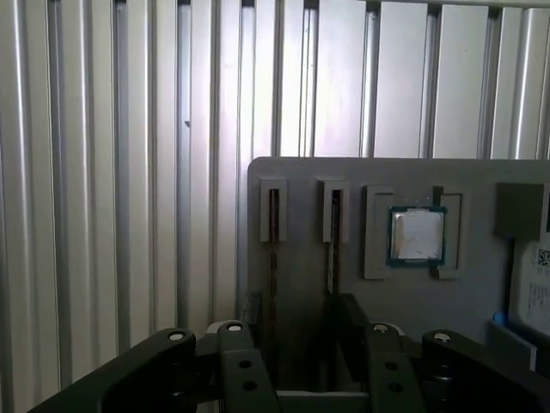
Question: Could you tell me whether the square silver processor chip at 417,228 would fit into a gap 20 mm wide?
Answer: no

